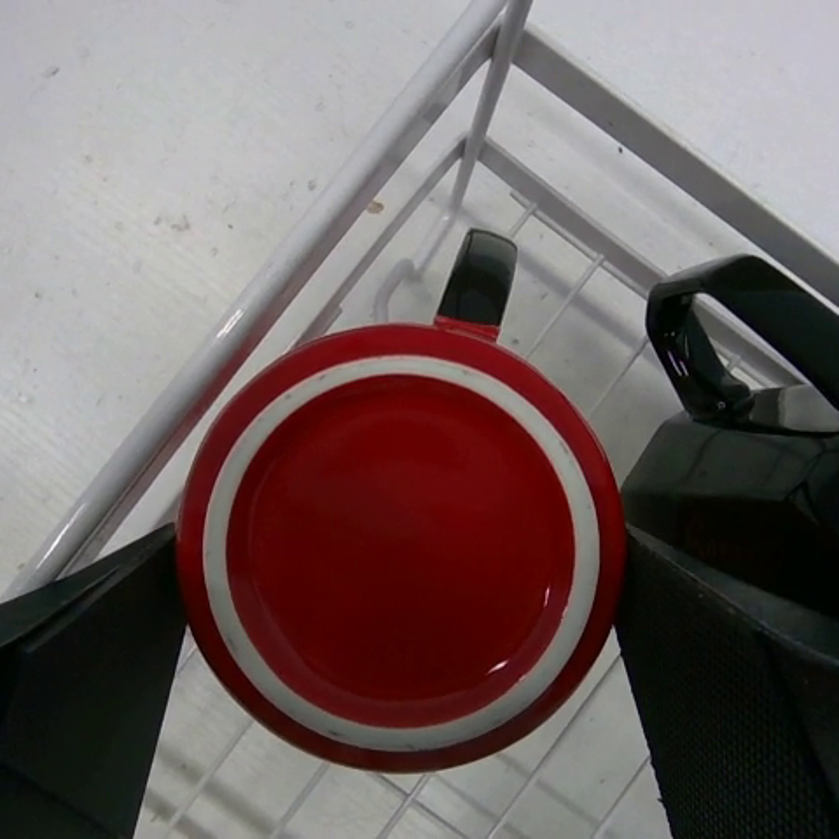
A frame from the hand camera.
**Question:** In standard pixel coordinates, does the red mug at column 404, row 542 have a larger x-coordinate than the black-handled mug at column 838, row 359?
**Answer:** no

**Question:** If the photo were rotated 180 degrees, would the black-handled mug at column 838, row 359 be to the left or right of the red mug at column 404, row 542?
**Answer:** left

